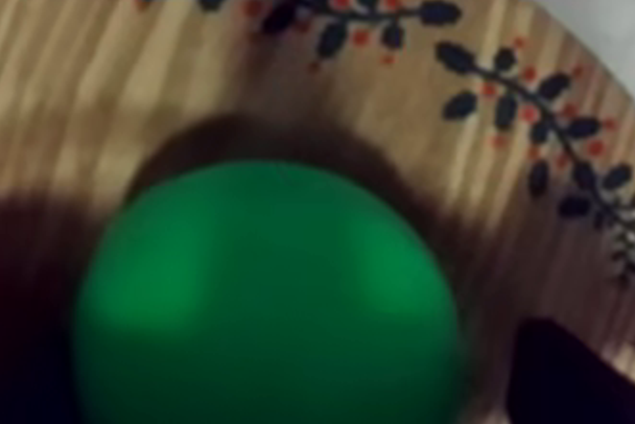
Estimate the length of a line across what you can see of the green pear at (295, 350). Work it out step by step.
Real size ≈ 5.9 cm
Edges: (73, 350), (465, 350)
Apparent size = 465 − 73 = 392 px
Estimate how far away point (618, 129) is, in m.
0.140
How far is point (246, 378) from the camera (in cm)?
9.9
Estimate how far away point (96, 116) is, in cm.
13.2
